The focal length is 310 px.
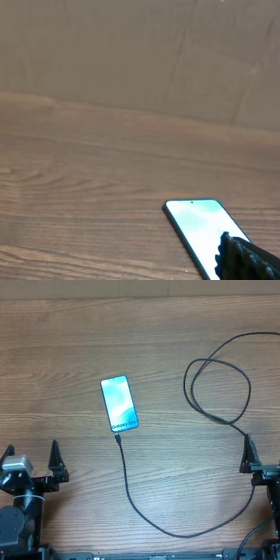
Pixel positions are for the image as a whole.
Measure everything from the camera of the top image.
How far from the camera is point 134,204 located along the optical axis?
0.383 metres

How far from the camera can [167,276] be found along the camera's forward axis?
0.999 feet

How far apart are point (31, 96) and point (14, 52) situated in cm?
8.7

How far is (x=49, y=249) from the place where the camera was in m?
0.290

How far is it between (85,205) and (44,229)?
0.200 ft

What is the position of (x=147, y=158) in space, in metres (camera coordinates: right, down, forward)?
(0.009, 0.027, 0.483)

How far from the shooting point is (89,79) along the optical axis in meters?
0.602

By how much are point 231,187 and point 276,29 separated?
1.061 feet

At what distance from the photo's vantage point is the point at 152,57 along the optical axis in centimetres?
60.2

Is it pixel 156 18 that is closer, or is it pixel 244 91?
pixel 156 18

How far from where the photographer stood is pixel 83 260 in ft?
0.955

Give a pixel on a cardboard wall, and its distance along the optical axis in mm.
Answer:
[74, 32], 557 mm

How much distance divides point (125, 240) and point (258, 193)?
23.0 centimetres

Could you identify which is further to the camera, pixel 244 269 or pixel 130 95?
pixel 130 95

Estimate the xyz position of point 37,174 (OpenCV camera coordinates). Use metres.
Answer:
(-0.131, 0.044, 0.382)

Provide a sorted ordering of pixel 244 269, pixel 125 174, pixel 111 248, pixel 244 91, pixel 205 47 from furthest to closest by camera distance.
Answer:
pixel 244 91 > pixel 205 47 > pixel 125 174 > pixel 111 248 > pixel 244 269

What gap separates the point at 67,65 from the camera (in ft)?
1.909

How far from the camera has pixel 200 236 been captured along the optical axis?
1.157 ft
